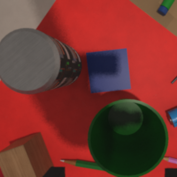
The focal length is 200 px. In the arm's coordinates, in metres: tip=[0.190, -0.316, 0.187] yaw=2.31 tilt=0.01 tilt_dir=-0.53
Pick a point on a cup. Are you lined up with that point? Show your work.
Cup: at (128, 138)
Going straight down, the gripper lands at: (118, 114)
Gap right in the picture: about 0.016 m
Gap up in the picture: about -0.035 m
Picture right, in the arm's axes = (cos(yaw), sin(yaw)) = (cos(2.31), sin(2.31)) = (-0.674, 0.739)
Picture up, in the arm's axes = (-sin(yaw), cos(yaw)) = (-0.739, -0.674)
Move = gap right * picture right + gap up * picture up = 0.016 * (-0.674, 0.739) + (-0.035) * (-0.739, -0.674) = (0.015, 0.035) m
Goal = tip + move = (0.190, -0.316) + (0.015, 0.035) = (0.205, -0.281) m
Length of the move = sqrt(0.015^2 + 0.035^2) = 0.038 m
Lined up (within 0.02 m)? 0.038 >= 0.02, so no
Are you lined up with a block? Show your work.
Block: at (25, 158)
Going straight down, the gripper lands at: (118, 114)
Gap right in the picture: about -0.124 m
Gap up in the picture: about -0.048 m
Picture right, in the arm's axes = (cos(yaw), sin(yaw)) = (cos(2.31), sin(2.31)) = (-0.674, 0.739)
Picture up, in the arm's axes = (-sin(yaw), cos(yaw)) = (-0.739, -0.674)
Move = gap right * picture right + gap up * picture up = -0.124 * (-0.674, 0.739) + (-0.048) * (-0.739, -0.674) = (0.119, -0.059) m
Goal = tip + move = (0.190, -0.316) + (0.119, -0.059) = (0.309, -0.375) m
Length of the move = sqrt(0.119^2 + (-0.059)^2) = 0.133 m
Lined up (within 0.02 m)? 0.133 >= 0.02, so no
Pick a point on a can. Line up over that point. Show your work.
Can: at (35, 62)
Going straight down, the gripper lands at: (118, 114)
Gap right in the picture: about -0.081 m
Gap up in the picture: about 0.076 m
Picture right, in the arm's axes = (cos(yaw), sin(yaw)) = (cos(2.31), sin(2.31)) = (-0.674, 0.739)
Picture up, in the arm's axes = (-sin(yaw), cos(yaw)) = (-0.739, -0.674)
Move = gap right * picture right + gap up * picture up = -0.081 * (-0.674, 0.739) + 0.076 * (-0.739, -0.674) = (-0.002, -0.111) m
Goal = tip + move = (0.190, -0.316) + (-0.002, -0.111) = (0.188, -0.427) m
Length of the move = sqrt((-0.002)^2 + (-0.111)^2) = 0.111 m
Lined up before moving (within 0.02 m)? 0.111 >= 0.02, so no
